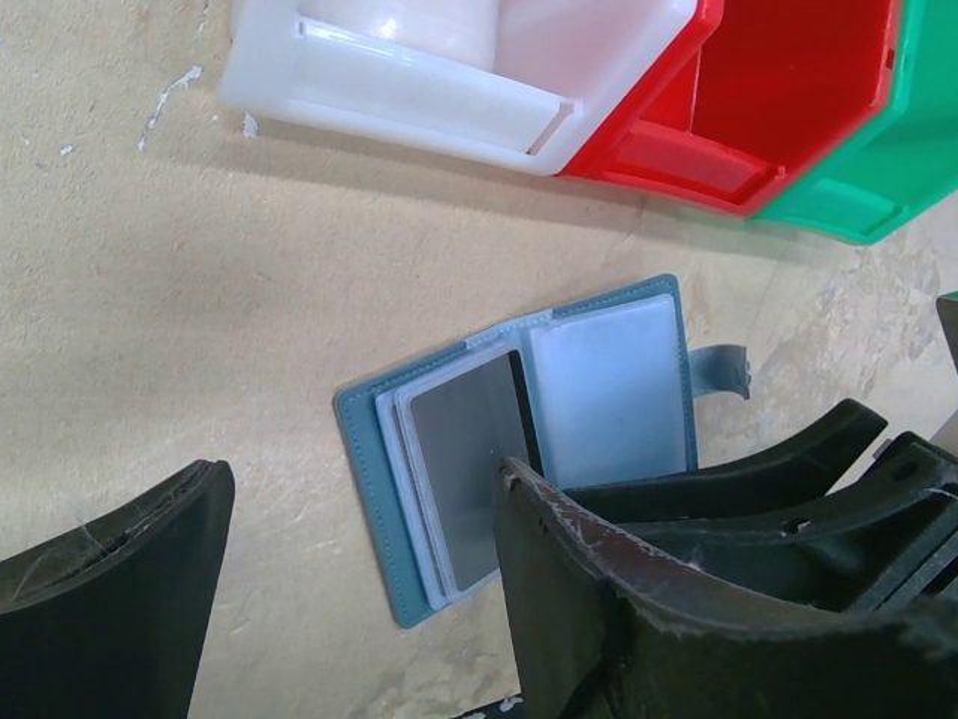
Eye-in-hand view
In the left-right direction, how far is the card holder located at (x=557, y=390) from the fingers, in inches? 3.0 to the right
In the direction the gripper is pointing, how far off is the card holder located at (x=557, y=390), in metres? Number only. 0.092
